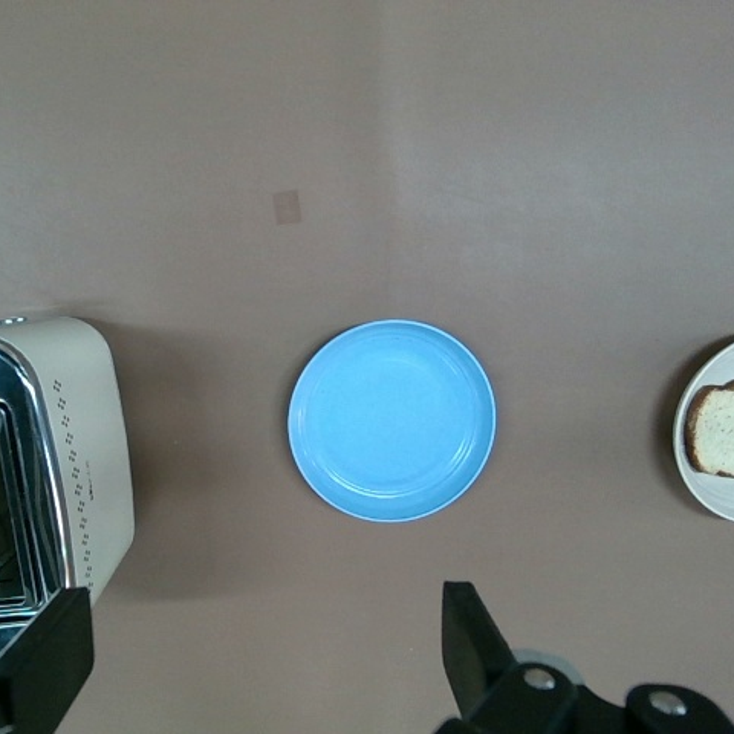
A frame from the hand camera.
Tell me if the blue plate at (390,421) is wider than 11 cm.
yes

Which is further into the scene, the blue plate at (390,421) or the toaster at (6,401)?
the blue plate

